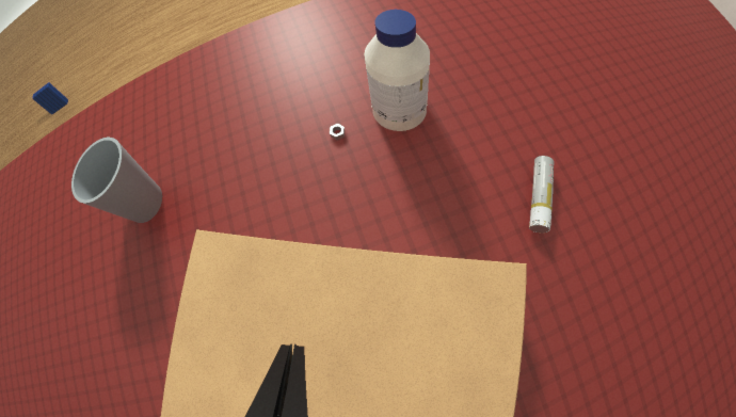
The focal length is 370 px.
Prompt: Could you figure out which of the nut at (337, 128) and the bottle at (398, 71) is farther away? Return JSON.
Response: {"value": "nut"}

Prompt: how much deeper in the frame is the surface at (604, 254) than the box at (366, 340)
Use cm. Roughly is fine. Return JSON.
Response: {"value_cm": 6}

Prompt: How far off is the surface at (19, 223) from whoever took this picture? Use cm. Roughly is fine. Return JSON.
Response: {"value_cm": 35}

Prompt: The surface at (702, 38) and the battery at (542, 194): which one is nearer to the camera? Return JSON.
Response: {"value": "battery at (542, 194)"}

